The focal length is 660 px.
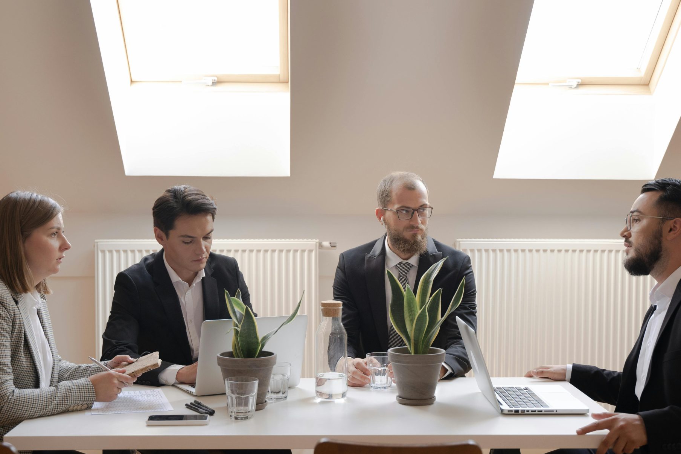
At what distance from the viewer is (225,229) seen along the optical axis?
3502mm

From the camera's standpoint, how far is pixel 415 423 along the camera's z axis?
5.23 ft

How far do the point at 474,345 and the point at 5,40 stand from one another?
2404 mm

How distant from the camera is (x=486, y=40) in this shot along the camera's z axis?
2.91 metres

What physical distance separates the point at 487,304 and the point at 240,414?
6.76ft

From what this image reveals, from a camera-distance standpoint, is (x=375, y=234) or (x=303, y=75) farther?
(x=375, y=234)

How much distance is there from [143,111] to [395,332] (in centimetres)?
177

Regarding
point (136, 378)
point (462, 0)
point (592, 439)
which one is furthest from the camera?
point (462, 0)

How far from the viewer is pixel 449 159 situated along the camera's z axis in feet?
10.9

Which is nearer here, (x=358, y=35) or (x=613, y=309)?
(x=358, y=35)

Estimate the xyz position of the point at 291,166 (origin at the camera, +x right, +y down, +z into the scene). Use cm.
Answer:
(-25, -30, 333)

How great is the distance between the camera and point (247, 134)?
3.39m

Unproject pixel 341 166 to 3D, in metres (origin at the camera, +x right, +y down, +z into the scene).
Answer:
(0.01, -0.31, 3.35)

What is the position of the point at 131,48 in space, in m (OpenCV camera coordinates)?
(-1.03, -0.88, 3.27)

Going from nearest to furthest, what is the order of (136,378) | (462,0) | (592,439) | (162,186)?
1. (592,439)
2. (136,378)
3. (462,0)
4. (162,186)

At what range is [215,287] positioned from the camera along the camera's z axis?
2.48 metres

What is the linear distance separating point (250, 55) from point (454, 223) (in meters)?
1.38

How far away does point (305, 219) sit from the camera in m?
3.53

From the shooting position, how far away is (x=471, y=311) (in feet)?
8.20

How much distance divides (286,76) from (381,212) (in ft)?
3.52

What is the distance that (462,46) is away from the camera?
9.62 feet

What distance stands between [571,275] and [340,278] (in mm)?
1380

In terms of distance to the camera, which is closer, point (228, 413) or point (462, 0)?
point (228, 413)
